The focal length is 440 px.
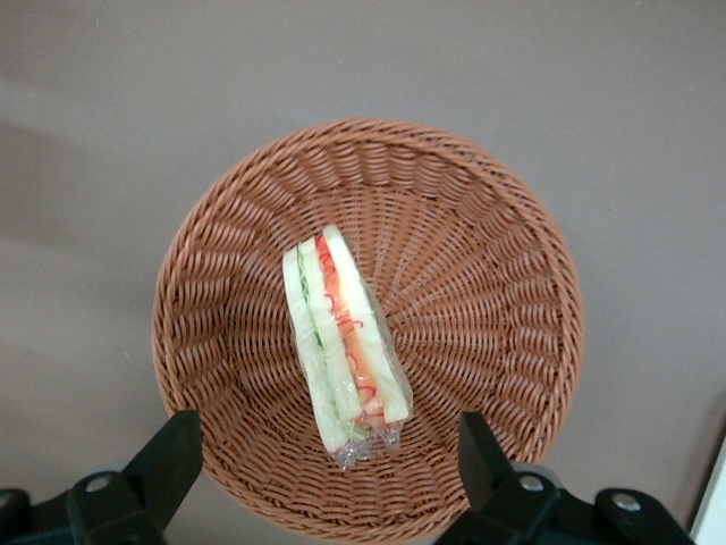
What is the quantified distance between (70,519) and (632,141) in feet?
1.34

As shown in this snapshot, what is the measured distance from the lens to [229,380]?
33.8 centimetres

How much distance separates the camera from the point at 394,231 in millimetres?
332

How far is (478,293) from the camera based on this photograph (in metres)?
0.34

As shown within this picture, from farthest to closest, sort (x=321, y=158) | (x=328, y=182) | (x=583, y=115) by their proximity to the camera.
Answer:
1. (x=583, y=115)
2. (x=328, y=182)
3. (x=321, y=158)

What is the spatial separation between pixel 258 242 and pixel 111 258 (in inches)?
4.70

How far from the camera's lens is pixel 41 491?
1.168 ft

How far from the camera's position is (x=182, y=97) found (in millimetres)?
336

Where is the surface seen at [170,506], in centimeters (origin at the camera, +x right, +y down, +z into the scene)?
(-5.6, 6.6, 12.6)

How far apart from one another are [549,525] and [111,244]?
354 millimetres

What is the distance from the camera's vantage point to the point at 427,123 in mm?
343

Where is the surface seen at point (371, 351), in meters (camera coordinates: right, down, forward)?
(0.003, 0.040, 0.245)

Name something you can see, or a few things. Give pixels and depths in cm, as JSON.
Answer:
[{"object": "sandwich", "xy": [344, 341], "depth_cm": 25.0}, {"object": "basket", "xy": [499, 239], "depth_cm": 32.2}]

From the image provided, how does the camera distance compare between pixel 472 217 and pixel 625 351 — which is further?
pixel 625 351

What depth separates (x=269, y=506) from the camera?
30.7cm

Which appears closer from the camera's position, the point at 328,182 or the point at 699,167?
the point at 328,182

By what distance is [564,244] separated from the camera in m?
0.29

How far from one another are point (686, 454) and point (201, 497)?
40.7cm
